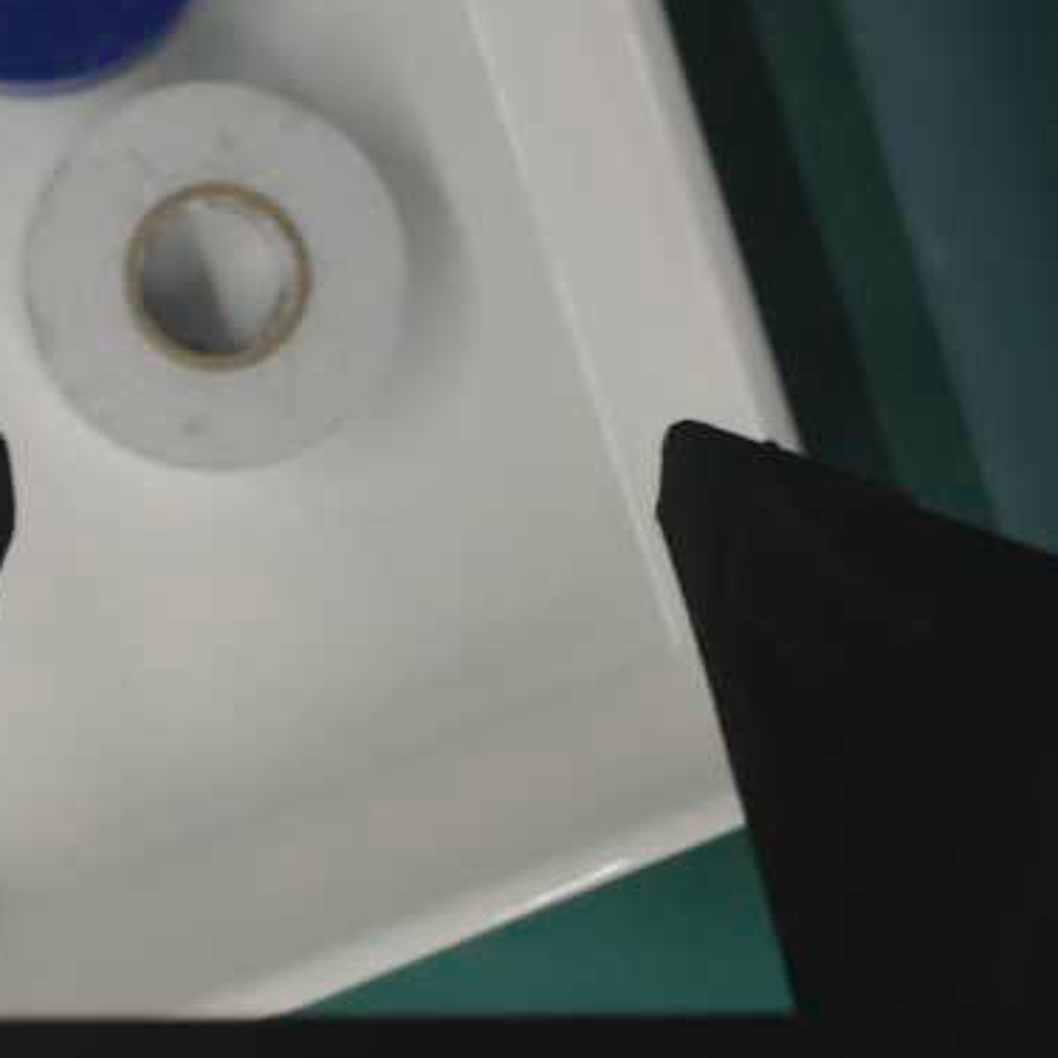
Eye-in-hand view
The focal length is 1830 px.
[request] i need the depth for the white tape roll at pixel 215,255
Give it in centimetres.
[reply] 36.4 centimetres
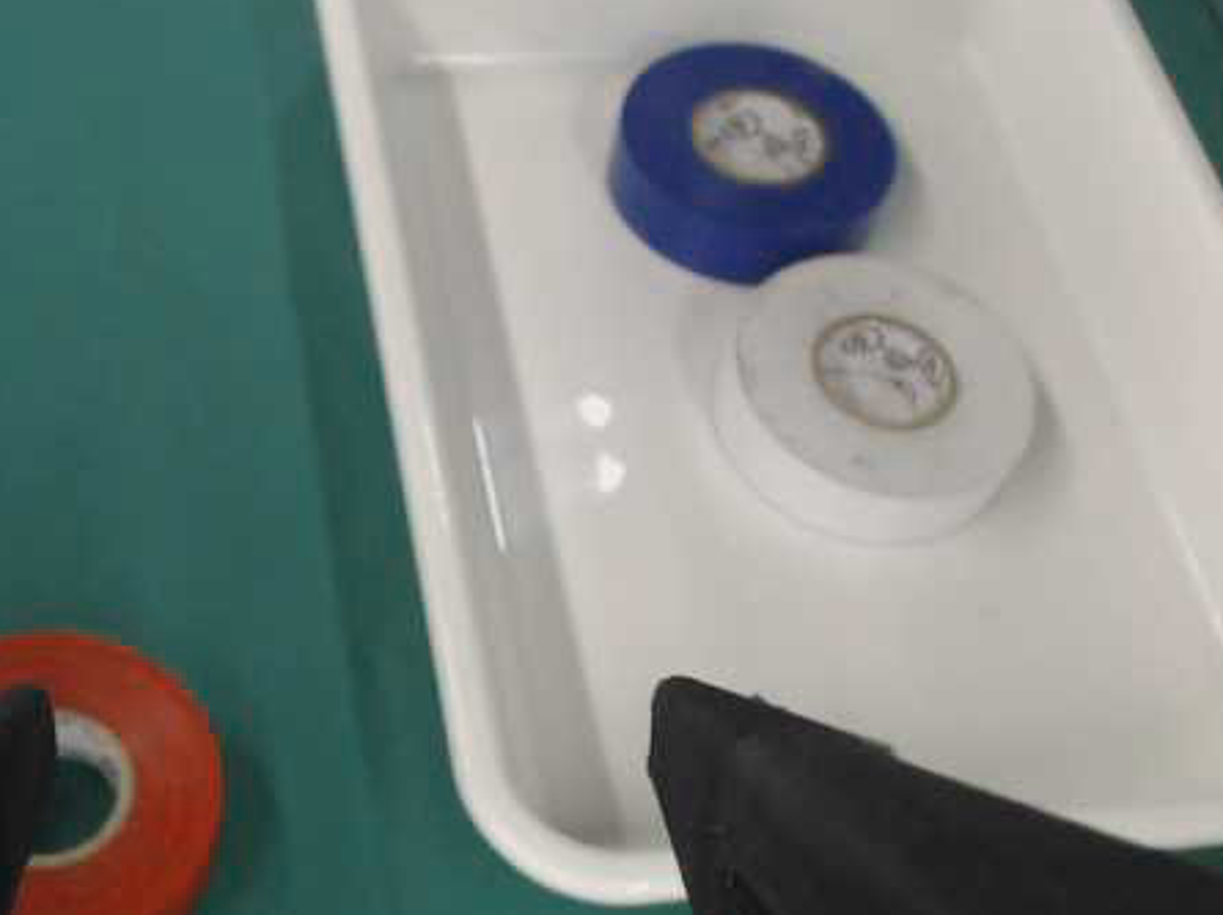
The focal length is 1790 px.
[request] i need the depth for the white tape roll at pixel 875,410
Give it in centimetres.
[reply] 43.5 centimetres
